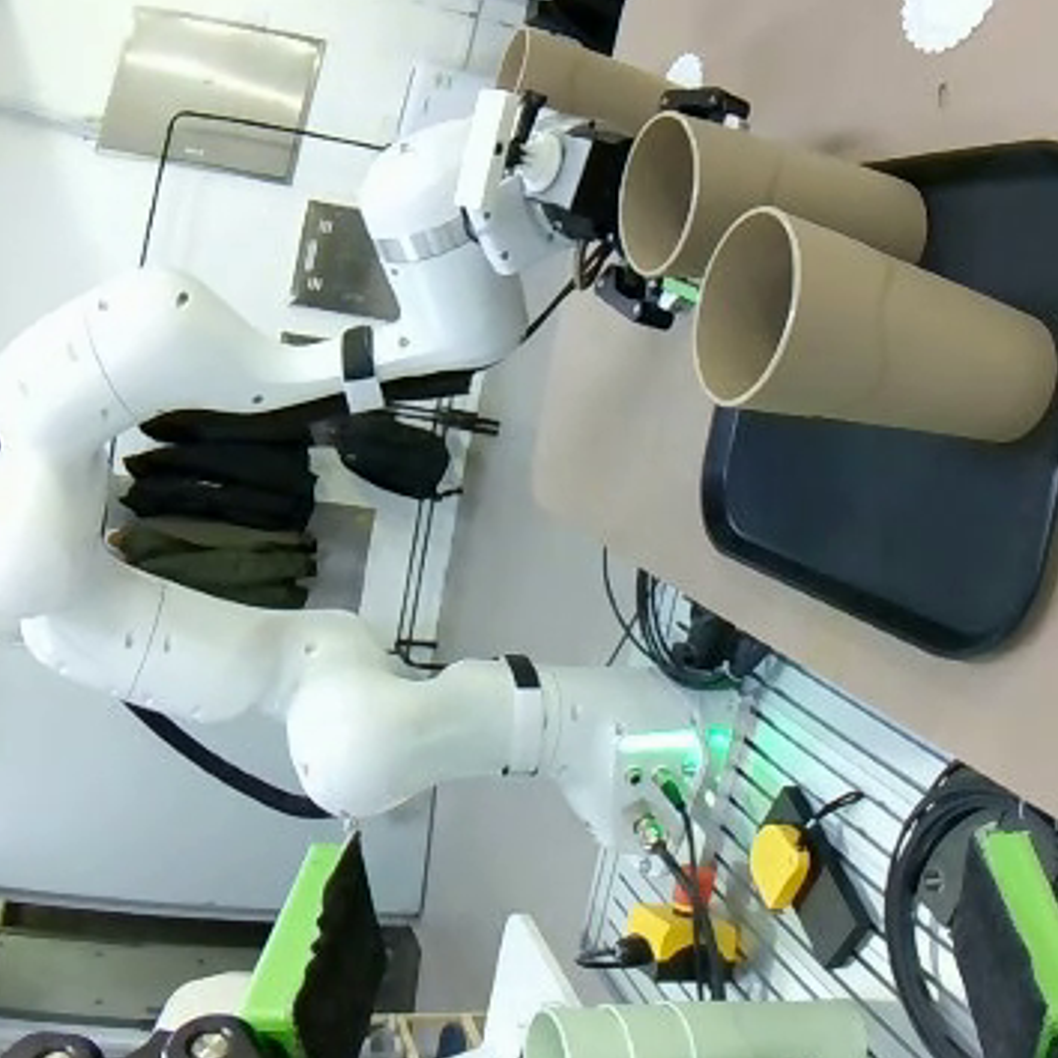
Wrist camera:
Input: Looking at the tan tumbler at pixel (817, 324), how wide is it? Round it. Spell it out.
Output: Seven centimetres
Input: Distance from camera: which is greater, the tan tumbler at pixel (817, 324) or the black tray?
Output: The black tray
